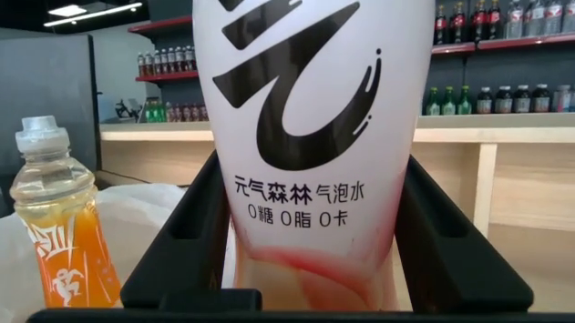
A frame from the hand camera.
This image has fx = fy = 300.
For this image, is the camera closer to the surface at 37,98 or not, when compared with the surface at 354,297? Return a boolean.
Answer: false
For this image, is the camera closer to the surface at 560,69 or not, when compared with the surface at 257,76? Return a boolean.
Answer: false
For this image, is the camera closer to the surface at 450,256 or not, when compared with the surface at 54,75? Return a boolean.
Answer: true
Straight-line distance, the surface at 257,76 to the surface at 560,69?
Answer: 210.2 cm
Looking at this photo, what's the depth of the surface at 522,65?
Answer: 159.5 cm
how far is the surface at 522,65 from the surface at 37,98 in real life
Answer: 208.0 cm
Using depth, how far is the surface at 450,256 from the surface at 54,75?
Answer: 79.9 cm
